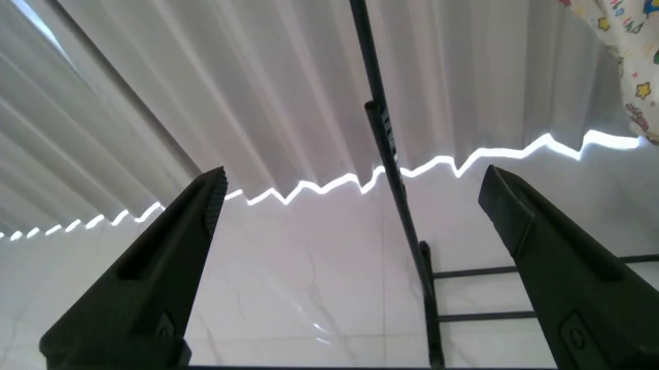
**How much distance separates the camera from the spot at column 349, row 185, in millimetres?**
About 1463 millimetres

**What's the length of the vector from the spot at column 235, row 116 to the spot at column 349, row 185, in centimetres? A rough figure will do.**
About 55 centimetres

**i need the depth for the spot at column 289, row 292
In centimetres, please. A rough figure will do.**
About 122 centimetres

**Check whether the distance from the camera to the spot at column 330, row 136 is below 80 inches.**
Yes

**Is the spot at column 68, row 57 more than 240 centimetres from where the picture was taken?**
No

